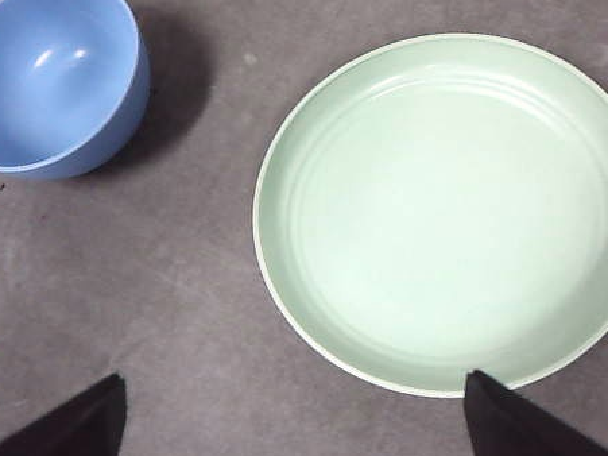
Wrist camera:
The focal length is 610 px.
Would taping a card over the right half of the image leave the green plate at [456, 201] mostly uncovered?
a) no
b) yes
a

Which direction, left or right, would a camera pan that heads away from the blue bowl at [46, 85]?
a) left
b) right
b

